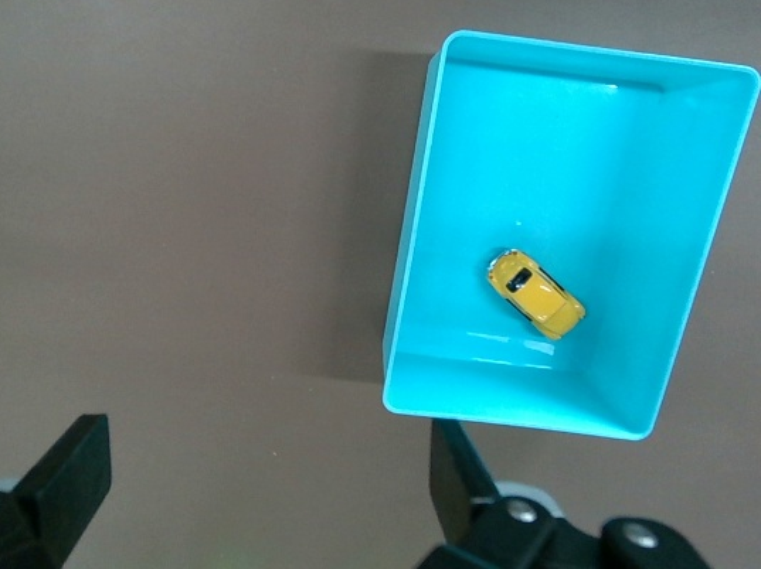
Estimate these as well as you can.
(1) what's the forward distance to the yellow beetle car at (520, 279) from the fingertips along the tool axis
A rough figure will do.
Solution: The yellow beetle car at (520, 279) is 36 cm ahead.
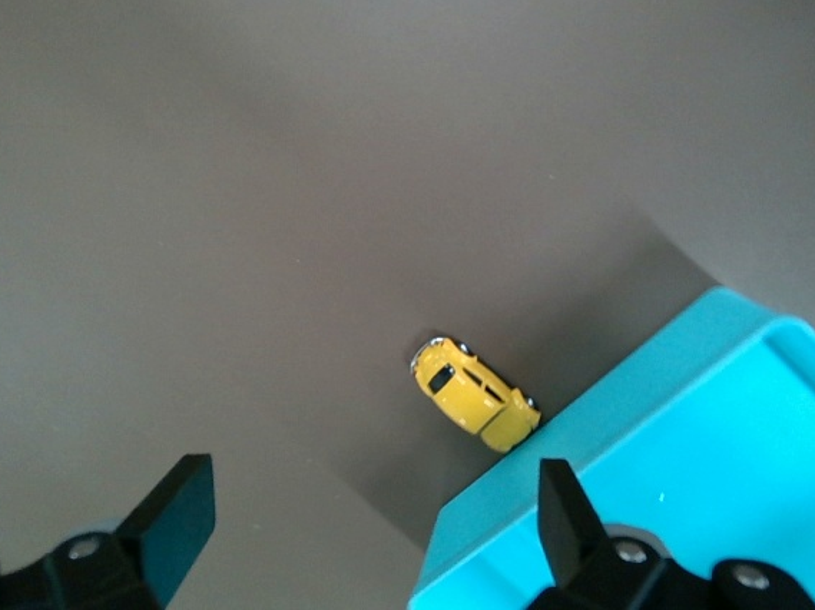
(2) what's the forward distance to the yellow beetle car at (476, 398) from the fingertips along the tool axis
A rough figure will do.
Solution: The yellow beetle car at (476, 398) is 24 cm ahead.
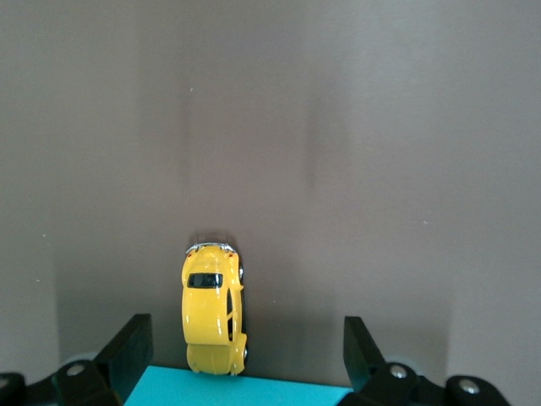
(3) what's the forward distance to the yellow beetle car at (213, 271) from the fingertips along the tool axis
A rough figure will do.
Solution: The yellow beetle car at (213, 271) is 8 cm ahead.
